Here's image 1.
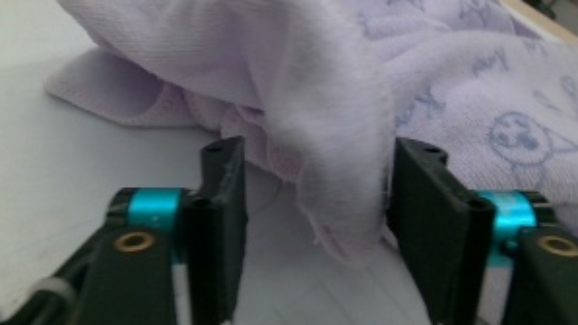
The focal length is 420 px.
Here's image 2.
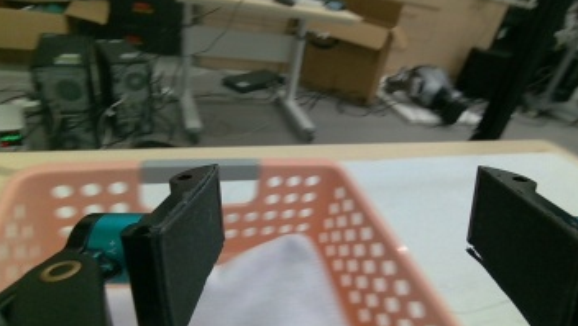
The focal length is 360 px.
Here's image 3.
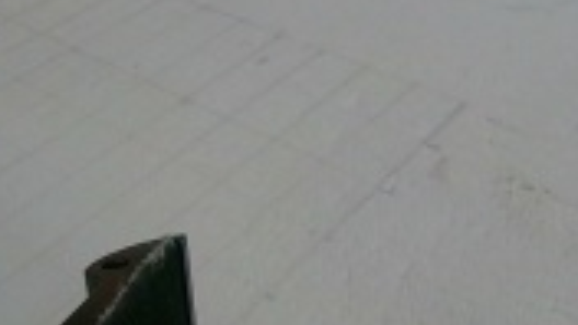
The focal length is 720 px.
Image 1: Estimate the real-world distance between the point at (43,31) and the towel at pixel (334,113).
Around 16.2 cm.
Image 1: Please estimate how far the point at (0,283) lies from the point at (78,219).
Around 2.7 cm.
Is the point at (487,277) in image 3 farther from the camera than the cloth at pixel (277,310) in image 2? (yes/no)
No.
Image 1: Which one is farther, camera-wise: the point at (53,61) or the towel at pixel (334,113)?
The point at (53,61).
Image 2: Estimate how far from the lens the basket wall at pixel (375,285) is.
Around 22.7 cm.
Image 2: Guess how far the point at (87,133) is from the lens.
Around 140.8 cm.
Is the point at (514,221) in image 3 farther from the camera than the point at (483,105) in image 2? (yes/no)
No.
